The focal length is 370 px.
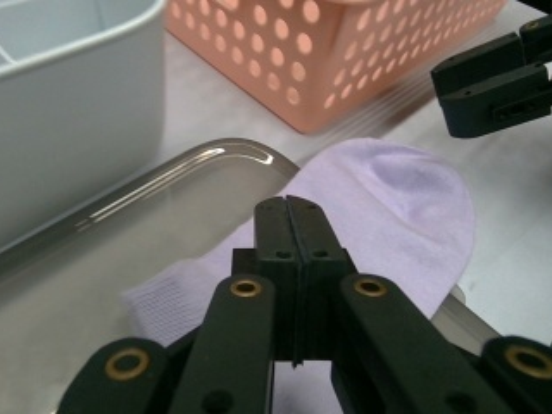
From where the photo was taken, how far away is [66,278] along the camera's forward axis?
141 millimetres

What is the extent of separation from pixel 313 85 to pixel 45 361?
16.5 centimetres

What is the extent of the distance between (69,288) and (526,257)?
210 mm

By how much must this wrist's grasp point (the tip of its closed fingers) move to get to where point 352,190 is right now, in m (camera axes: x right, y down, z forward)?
(0.035, -0.014, 0.065)

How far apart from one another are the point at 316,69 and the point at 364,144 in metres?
0.044

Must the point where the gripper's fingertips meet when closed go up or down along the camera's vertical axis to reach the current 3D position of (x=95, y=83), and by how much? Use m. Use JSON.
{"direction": "up", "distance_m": 0.048}

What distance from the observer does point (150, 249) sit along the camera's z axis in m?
0.156

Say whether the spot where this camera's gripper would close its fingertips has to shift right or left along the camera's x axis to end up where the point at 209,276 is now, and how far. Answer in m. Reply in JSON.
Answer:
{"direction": "left", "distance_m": 0.028}

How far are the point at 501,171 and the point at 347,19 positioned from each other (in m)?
0.137

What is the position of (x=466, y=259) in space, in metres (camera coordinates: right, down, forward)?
(0.082, 0.023, 0.169)

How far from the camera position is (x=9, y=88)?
0.325 ft

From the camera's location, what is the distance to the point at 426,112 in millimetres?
252

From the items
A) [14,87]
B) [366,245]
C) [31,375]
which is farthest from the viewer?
[366,245]

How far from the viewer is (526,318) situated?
17.3 cm

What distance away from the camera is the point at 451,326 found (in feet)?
0.527

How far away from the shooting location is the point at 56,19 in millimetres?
169

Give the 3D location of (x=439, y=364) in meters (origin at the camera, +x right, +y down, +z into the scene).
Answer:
(0.018, 0.017, 0.043)

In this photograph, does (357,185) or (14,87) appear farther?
(357,185)

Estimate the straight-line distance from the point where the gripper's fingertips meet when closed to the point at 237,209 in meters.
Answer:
0.067

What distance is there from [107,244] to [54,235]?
22mm

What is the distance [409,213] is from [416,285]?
0.039 metres

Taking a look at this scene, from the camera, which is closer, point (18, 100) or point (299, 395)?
point (18, 100)

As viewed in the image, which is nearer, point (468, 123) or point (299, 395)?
point (299, 395)

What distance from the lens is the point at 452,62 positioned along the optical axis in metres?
0.197

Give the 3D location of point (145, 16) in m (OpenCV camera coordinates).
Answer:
(-0.044, -0.065, 0.122)

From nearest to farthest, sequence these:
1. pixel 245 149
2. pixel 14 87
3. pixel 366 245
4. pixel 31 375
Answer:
pixel 14 87 → pixel 31 375 → pixel 366 245 → pixel 245 149

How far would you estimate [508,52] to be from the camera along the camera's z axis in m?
0.188
